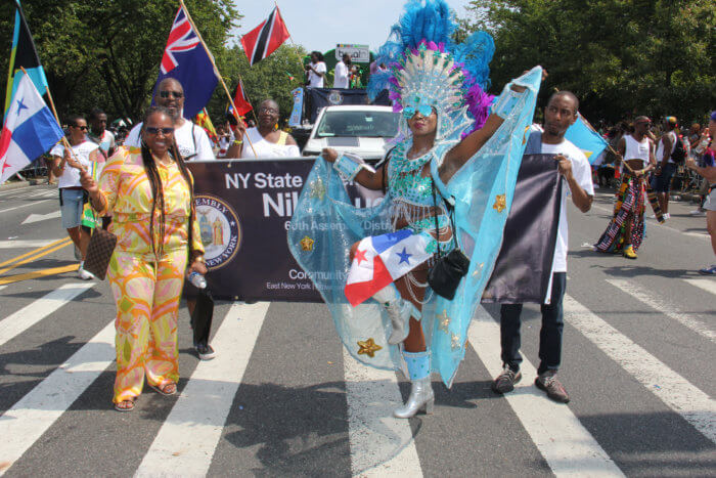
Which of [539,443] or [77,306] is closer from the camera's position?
[539,443]

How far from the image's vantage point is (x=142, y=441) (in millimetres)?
3498

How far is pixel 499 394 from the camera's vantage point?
412cm

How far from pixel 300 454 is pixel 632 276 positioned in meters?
5.79

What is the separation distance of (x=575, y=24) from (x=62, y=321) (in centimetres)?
2896

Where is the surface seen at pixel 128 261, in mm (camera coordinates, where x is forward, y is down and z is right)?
(3881, 147, -1499)

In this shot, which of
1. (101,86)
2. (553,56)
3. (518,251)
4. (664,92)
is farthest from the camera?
(101,86)

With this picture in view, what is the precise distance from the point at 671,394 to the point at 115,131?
867 inches

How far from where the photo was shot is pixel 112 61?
1423 inches

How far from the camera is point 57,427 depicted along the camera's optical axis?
367 cm

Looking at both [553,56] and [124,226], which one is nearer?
[124,226]

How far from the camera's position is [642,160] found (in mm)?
9070

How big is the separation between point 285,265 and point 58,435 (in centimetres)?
192

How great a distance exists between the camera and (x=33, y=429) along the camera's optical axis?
143 inches

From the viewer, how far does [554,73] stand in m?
32.0

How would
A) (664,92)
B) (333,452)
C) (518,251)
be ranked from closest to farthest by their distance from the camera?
(333,452)
(518,251)
(664,92)

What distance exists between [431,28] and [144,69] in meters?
41.2

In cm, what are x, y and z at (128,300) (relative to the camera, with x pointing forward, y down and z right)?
(385, 40, -149)

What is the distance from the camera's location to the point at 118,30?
3152 centimetres

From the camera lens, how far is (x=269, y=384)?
14.2 ft

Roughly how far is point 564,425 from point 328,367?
70.7 inches

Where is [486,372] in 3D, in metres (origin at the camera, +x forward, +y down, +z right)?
(4.52, 1.01, 0.98)

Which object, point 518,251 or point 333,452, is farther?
point 518,251
